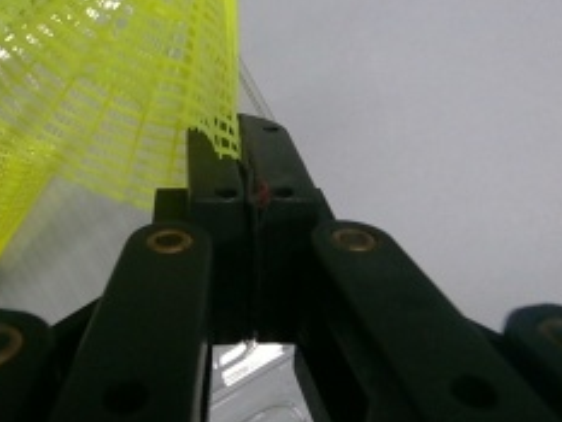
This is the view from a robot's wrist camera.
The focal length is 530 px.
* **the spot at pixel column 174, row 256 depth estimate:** 7.3 cm
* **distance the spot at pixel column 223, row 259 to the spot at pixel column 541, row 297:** 22.4 cm
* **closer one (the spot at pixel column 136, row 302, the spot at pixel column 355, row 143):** the spot at pixel column 136, row 302
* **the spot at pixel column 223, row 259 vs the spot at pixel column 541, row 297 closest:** the spot at pixel column 223, row 259
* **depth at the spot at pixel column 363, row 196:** 24.3 cm
